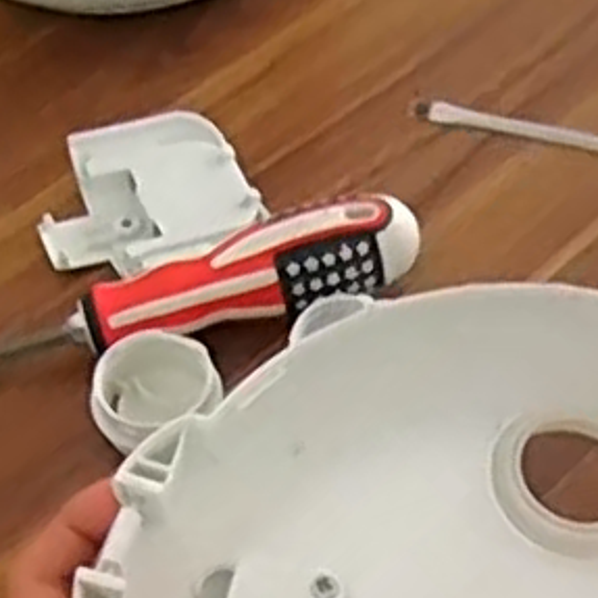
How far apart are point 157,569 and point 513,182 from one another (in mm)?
212

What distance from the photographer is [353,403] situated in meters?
0.339

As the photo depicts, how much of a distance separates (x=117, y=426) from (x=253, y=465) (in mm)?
67

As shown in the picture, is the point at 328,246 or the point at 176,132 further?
the point at 176,132

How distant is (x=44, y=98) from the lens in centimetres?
49.6

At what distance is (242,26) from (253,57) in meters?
0.020

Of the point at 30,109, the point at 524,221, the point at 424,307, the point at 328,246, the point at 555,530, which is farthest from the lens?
the point at 30,109

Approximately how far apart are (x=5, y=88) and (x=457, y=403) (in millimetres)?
259

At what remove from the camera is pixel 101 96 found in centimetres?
49.9

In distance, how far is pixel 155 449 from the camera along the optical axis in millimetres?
311

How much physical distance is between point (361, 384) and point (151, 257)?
120 mm

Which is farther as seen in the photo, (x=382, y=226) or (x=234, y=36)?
(x=234, y=36)

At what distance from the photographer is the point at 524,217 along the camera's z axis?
44.8 centimetres

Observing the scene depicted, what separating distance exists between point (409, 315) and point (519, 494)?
0.060 m

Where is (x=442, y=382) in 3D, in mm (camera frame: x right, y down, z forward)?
(41, 24, 342)

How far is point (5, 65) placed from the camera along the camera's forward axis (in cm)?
50.7

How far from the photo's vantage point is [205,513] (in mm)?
322

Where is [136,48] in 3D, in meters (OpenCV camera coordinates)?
(-0.070, -0.107, 0.519)

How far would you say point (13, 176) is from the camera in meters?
0.474

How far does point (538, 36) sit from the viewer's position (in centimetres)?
51.3

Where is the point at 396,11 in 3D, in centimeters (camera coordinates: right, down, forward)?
(4.1, -12.2, 52.5)

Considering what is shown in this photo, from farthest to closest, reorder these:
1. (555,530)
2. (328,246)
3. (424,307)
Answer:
(328,246) > (424,307) > (555,530)

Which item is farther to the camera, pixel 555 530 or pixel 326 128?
pixel 326 128
